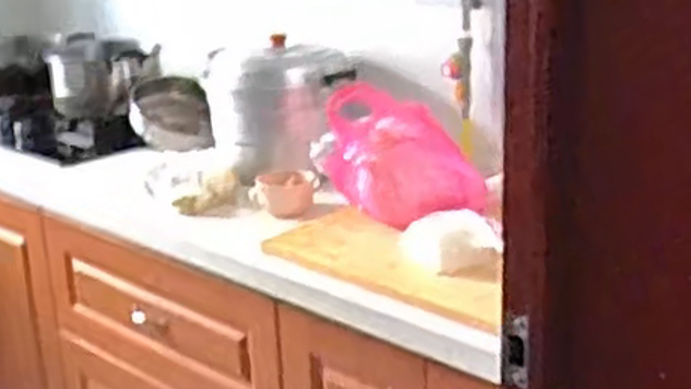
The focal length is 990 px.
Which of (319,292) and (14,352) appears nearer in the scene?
(319,292)

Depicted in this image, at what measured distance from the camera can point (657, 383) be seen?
0.819 metres

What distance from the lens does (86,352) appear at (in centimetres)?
215.3

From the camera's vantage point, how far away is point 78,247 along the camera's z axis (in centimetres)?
208.6

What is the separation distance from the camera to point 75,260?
2.113 m

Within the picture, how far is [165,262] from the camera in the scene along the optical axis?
1.851 metres

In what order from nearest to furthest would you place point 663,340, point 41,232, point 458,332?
1. point 663,340
2. point 458,332
3. point 41,232

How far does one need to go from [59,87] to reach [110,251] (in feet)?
1.689

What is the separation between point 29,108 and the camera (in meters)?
2.496

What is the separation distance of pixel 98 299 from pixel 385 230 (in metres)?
0.772

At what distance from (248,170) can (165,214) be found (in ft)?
0.675

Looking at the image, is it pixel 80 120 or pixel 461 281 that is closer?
pixel 461 281

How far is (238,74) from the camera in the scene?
1993 millimetres

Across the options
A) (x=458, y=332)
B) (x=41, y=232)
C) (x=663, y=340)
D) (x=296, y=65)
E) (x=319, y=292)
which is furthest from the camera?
(x=41, y=232)

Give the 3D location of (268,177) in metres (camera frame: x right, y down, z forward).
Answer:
(-0.143, -0.031, 1.853)

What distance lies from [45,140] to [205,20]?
0.495 m

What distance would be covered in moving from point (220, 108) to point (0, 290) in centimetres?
73.2

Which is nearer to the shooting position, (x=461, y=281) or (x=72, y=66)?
(x=461, y=281)

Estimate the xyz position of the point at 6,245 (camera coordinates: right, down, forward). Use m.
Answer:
(-0.767, 0.115, 2.308)

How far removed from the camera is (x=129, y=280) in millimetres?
1982

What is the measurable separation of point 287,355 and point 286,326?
5.2 centimetres

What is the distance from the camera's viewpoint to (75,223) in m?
2.100

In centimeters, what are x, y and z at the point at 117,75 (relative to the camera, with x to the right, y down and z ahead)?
(-51.2, -26.8, 226.0)
